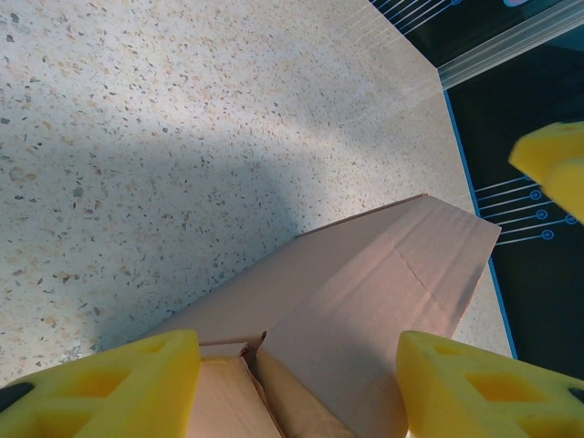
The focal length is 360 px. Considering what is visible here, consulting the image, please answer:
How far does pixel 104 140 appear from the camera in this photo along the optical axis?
0.176m

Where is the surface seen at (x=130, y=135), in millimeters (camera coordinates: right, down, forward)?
(-85, -44, 187)

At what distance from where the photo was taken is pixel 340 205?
0.320 m

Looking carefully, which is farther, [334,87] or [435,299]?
[334,87]

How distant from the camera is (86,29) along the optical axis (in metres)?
0.184

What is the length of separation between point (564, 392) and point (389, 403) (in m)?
0.037

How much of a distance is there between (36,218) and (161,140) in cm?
7.7

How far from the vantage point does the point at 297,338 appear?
0.091 meters

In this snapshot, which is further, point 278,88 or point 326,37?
point 326,37

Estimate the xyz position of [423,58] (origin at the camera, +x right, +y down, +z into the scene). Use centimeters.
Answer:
(24.5, -29.7, 65.6)

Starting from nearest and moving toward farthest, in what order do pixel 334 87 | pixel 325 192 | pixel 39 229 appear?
pixel 39 229
pixel 325 192
pixel 334 87

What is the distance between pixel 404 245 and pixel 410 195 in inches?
12.51

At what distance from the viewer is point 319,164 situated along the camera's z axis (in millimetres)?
311

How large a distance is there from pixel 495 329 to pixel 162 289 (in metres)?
0.556

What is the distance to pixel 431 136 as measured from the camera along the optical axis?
56.4cm

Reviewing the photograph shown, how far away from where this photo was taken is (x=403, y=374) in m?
0.088

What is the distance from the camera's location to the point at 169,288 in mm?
182

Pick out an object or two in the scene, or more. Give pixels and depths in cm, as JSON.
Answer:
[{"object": "box", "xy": [365, 283], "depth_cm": 11.7}]
